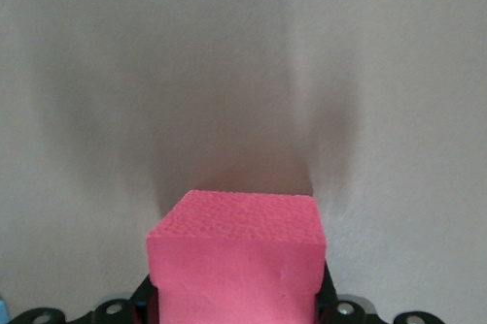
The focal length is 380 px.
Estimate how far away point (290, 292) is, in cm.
12.6
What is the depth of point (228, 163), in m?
0.176
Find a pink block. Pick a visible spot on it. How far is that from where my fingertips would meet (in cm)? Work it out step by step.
Where the fingertips would meet: pixel (241, 287), depth ≈ 16.4 cm
Pink block: pixel (237, 258), depth ≈ 12.4 cm
Ahead = object depth - fingertip depth = 12.4 - 16.4 = -4.0 cm
Right of the fingertips ≈ 0.1 cm
Down from the fingertips ≈ -2.5 cm
Distance = √(ahead² + right² + down²) = √((-4.0)² + 0.1² + (-2.5)²) = 4.7 cm
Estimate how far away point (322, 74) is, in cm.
16.7
